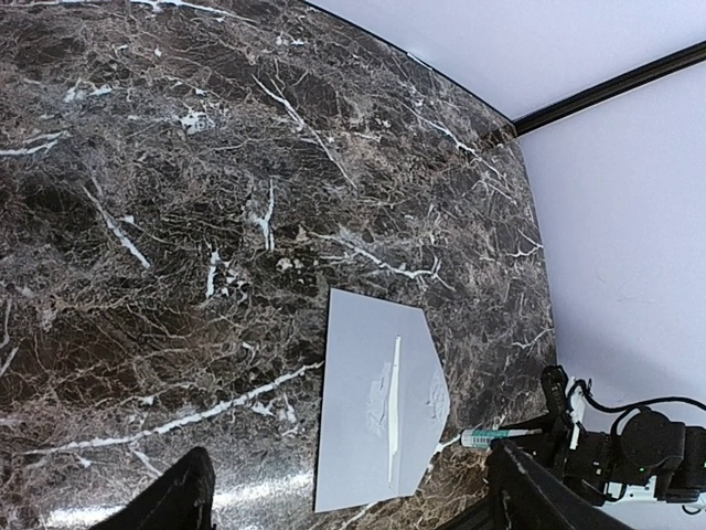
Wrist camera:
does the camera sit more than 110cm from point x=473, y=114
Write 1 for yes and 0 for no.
0

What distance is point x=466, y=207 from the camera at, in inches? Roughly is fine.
22in

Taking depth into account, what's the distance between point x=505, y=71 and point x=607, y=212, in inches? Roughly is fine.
15in

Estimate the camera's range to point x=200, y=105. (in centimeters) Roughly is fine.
32cm

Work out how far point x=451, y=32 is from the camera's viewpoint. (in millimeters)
541mm

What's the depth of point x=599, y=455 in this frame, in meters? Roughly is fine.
0.31m

